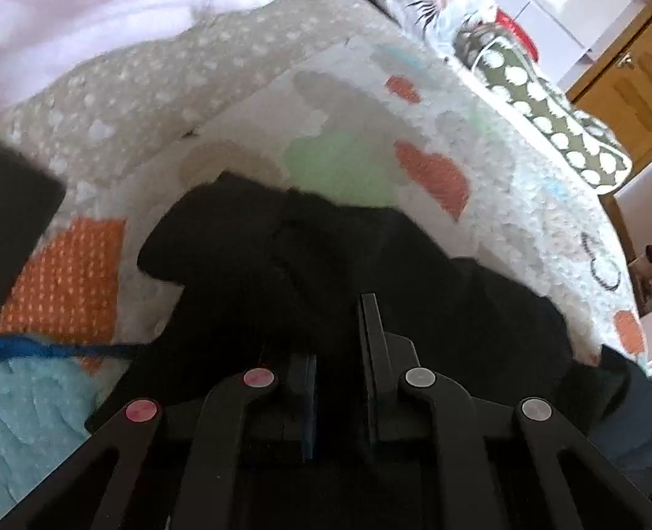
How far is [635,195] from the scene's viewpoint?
2314 millimetres

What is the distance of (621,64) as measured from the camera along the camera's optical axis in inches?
71.50

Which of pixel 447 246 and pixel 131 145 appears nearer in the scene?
pixel 131 145

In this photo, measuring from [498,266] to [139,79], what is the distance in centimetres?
33.3

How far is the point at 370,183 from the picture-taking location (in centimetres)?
29.0

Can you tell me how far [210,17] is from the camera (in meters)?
0.30

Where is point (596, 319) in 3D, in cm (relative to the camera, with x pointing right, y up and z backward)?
(31.0, -7.3, -35.7)

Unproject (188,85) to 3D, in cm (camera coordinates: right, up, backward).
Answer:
(-10.5, 13.1, -24.8)

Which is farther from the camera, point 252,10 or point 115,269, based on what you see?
point 252,10

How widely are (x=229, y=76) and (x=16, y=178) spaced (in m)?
0.19

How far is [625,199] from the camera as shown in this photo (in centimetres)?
241.8

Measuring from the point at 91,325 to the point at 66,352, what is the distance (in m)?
0.02

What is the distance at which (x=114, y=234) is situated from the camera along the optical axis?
172 millimetres

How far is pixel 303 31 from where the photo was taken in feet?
1.21

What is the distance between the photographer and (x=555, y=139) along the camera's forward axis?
58.9 centimetres

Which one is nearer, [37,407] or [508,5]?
[37,407]

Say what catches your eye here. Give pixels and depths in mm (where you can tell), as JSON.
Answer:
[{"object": "heart-print quilt", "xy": [241, 102], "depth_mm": 268}, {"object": "black pants", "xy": [371, 269]}]

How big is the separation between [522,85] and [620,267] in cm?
36.0
